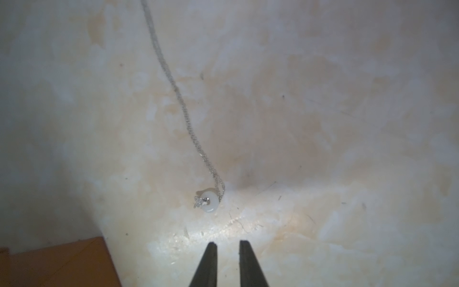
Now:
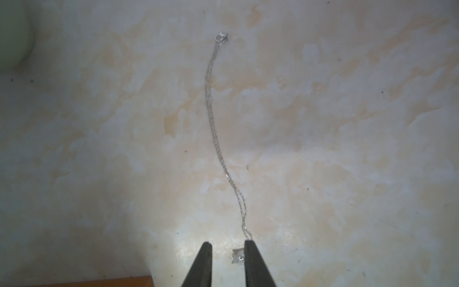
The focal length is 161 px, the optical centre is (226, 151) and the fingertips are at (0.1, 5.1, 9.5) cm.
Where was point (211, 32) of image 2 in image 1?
out of view
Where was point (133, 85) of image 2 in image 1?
out of view
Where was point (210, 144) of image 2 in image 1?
[150, 50]
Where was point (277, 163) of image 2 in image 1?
[240, 66]
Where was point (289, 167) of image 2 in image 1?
[257, 70]
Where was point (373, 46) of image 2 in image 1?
out of view
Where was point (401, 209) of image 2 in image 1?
[408, 111]
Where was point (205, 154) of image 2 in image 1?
[146, 65]
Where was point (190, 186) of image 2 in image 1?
[133, 114]
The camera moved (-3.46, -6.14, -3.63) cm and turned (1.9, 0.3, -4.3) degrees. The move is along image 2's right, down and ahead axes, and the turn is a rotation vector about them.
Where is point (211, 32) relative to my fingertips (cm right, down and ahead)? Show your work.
Match in image 1: out of view, so can't triangulate
Depth: about 14.1 cm
Right of the camera: about -1.4 cm
Down from the camera: about -9.7 cm
Offset = (right, down, depth) - fingertips = (-1.4, -9.7, 14.1) - (0.1, 5.1, 9.5) = (-1.5, -14.8, 4.6) cm
Between the fingers? no
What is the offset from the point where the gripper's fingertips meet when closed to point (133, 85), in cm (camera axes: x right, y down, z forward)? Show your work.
Match in image 1: out of view, so can't triangulate
Depth: about 15.3 cm
Right of the camera: about -8.9 cm
Down from the camera: about -5.8 cm
Offset = (right, down, depth) - fingertips = (-8.9, -5.8, 15.3) - (0.1, 5.1, 9.5) = (-9.0, -10.9, 5.8) cm
Between the fingers? no
